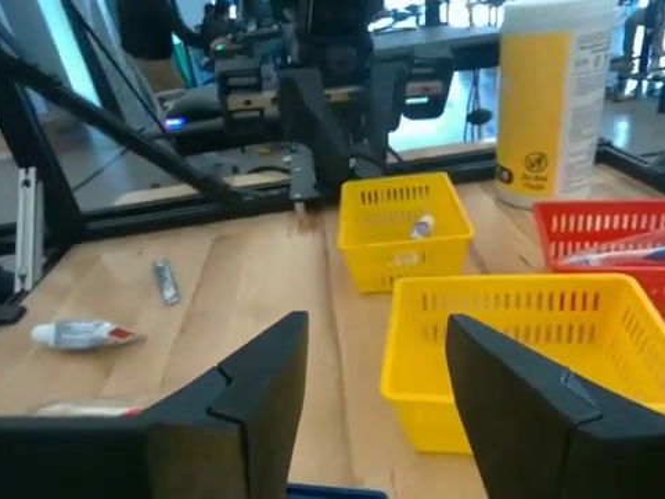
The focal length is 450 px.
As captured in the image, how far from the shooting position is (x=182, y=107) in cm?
89.1

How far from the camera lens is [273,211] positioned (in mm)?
602

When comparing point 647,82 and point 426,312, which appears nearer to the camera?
point 426,312

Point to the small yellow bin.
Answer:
(405, 230)

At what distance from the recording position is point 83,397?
34.1 cm

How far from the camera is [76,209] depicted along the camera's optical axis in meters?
0.590

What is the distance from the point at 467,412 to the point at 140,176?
3.652 metres

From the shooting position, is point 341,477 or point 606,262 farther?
point 606,262

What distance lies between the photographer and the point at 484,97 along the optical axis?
115.9cm

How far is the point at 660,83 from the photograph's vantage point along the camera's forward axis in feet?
11.171

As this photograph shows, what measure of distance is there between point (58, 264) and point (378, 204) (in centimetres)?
39.5

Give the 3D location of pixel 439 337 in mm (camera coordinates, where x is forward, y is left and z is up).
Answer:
(315, -76, -62)

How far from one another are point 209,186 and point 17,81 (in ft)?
0.768

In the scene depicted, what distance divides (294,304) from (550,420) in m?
0.354

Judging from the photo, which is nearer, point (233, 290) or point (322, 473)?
point (322, 473)

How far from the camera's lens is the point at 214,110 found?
89.8 cm

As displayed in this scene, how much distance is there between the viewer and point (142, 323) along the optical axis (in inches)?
16.41

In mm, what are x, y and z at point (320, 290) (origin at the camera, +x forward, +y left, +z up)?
(424, 11, -38)
